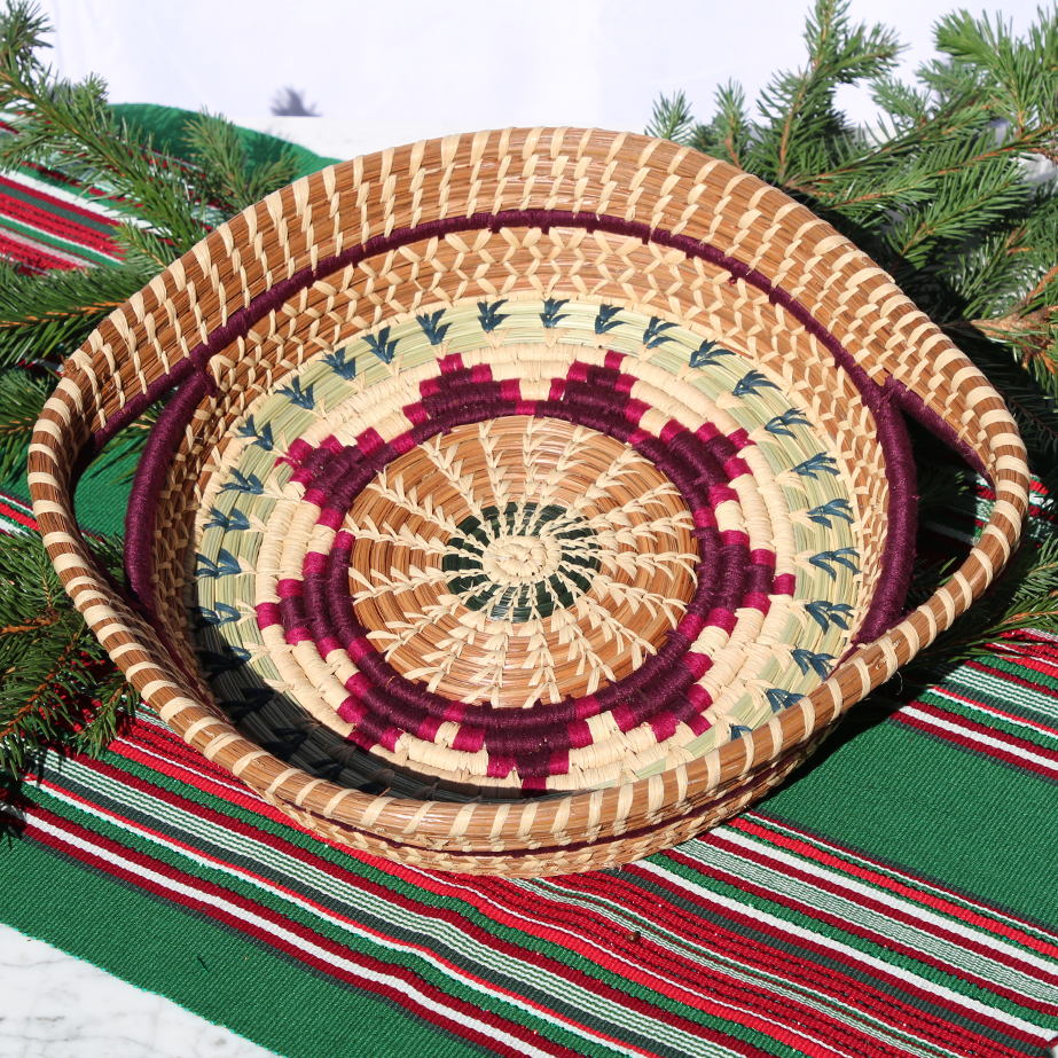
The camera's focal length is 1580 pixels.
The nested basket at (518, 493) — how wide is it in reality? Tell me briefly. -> Just about 391 millimetres.
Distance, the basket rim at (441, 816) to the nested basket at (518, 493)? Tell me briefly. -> I'd say 200 millimetres.
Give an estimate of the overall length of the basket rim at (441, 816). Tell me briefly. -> 331 millimetres end to end.
